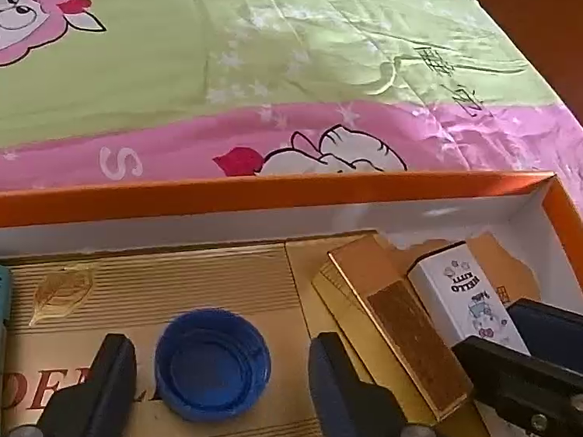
Q: Is the strip of image to the left of the gold lighter wider than the strip to its right?
A: yes
Q: If I crop a thin strip at a time from the left side, which of the blue bottle cap at pixel (213,373) or the gold lighter stays in the picture longer?
A: the gold lighter
Q: To centre the shallow orange-rimmed box at pixel (153,197) in a zoomed-in view, which direction should the view window pan, right or left?
A: left
